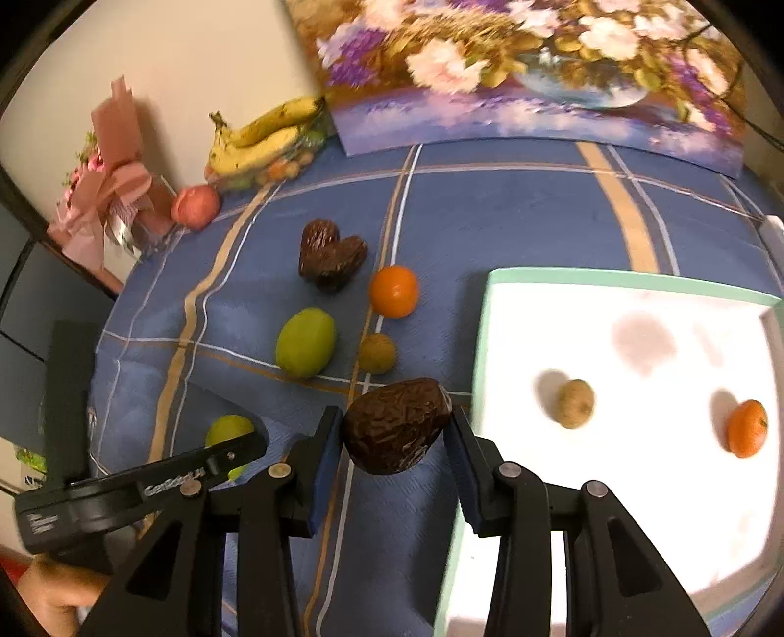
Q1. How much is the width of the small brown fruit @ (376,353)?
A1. about 25 millimetres

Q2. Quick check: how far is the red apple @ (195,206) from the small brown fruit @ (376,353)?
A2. about 408 millimetres

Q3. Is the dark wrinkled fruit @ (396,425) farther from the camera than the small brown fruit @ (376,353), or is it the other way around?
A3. the small brown fruit

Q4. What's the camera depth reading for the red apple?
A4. about 365 millimetres

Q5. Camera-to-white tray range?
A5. about 173 millimetres

